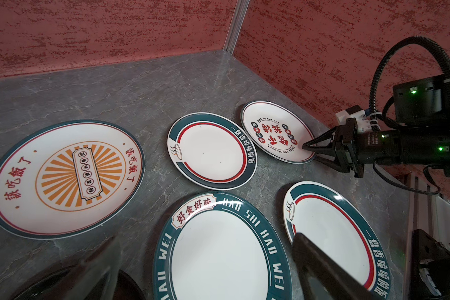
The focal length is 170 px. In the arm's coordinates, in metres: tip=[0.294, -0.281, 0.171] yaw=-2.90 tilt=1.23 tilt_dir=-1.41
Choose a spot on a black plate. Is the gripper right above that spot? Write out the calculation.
Black plate: pixel (41, 285)
Going straight down, the gripper lands at: (174, 285)
Offset right in the image ~ -0.129 m
Offset up in the image ~ -0.004 m
Image right, in the arm's axes = (cos(yaw), sin(yaw)) = (cos(-2.90), sin(-2.90)) = (-0.971, -0.239)
Image up, in the arm's axes = (-sin(yaw), cos(yaw)) = (0.239, -0.971)
Move = offset right * image right + offset up * image up = -0.129 * (-0.971, -0.239) + (-0.004) * (0.239, -0.971) = (0.124, 0.035) m
New position = tip + move = (0.294, -0.281) + (0.124, 0.035) = (0.418, -0.246) m
Length of the move = sqrt(0.124**2 + 0.035**2) = 0.129 m
Lined up (within 0.02 m)? 0.129 >= 0.02, so no
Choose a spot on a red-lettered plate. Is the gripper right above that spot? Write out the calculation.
Red-lettered plate: pixel (274, 130)
Going straight down, the gripper lands at: (174, 285)
Offset right in the image ~ 0.224 m
Offset up in the image ~ 0.307 m
Image right, in the arm's axes = (cos(yaw), sin(yaw)) = (cos(-2.90), sin(-2.90)) = (-0.971, -0.239)
Image up, in the arm's axes = (-sin(yaw), cos(yaw)) = (0.239, -0.971)
Move = offset right * image right + offset up * image up = 0.224 * (-0.971, -0.239) + 0.307 * (0.239, -0.971) = (-0.144, -0.352) m
New position = tip + move = (0.294, -0.281) + (-0.144, -0.352) = (0.150, -0.633) m
Length of the move = sqrt((-0.144)**2 + (-0.352)**2) = 0.380 m
Lined up (within 0.02 m)? 0.380 >= 0.02, so no
